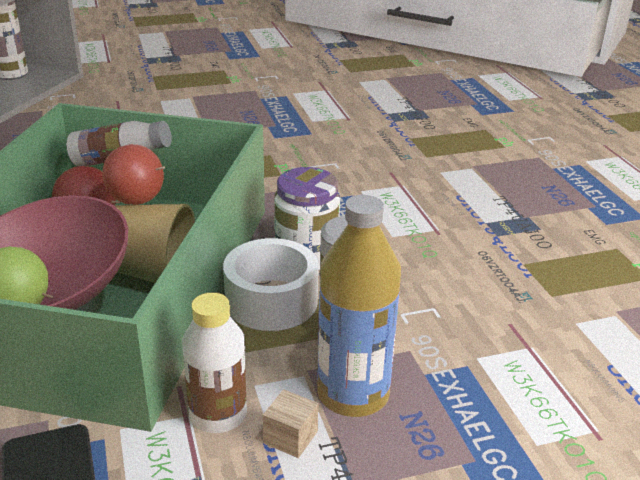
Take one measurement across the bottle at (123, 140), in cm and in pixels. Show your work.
True size ≈ 12.3 cm
Edge pixels: (68, 151), (170, 132)
Size in the image = √((170 - 68)² + (151 - 132)²) = 104 px
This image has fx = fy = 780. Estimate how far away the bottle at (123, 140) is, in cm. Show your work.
Depth = focal length · true size / size in the image = 780 · 12.3 / 104 = 92.2 cm
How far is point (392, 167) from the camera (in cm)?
110.0
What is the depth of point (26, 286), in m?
0.704
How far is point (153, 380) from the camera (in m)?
0.669
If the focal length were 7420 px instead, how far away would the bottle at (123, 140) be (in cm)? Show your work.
Depth = focal length · true size / size in the image = 7420 · 12.3 / 104 = 877.6 cm
